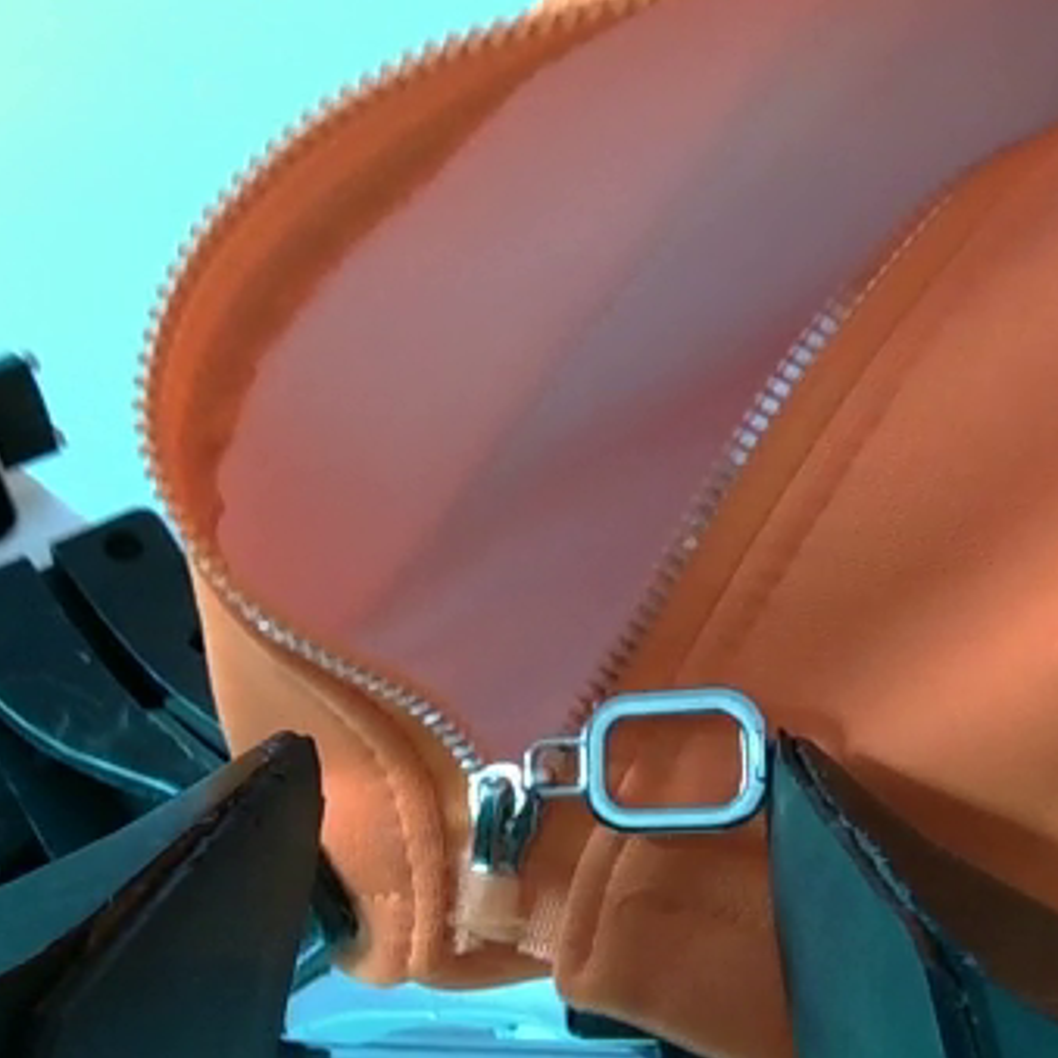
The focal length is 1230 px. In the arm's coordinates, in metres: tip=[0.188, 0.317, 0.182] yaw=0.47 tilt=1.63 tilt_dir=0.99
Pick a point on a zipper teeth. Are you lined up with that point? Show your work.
Zipper teeth: pixel (276, 631)
Where the gripper would land if it went straight down: (583, 772)
Gap right in the image ≈ 0.014 m (measured in the arm's xy plane; from this camera angle, the point appears left of the landing spot)
Gap up in the image ≈ -0.003 m
Image right, in the arm's axes = (cos(yaw), sin(yaw)) = (cos(0.47), sin(0.47)) = (0.892, 0.453)
Image up, in the arm's axes = (-sin(yaw), cos(yaw)) = (-0.453, 0.892)
Move = gap right × image right + gap up × image up = 0.014 × (0.892, 0.453) + (-0.003) × (-0.453, 0.892) = (0.014, 0.004) m
New position = tip + move = (0.188, 0.317) + (0.014, 0.004) = (0.202, 0.321) m
Length of the move = √(0.014² + 0.004²) = 0.015 m
Lined up (within 0.02 m)? 0.015 < 0.02, so yes
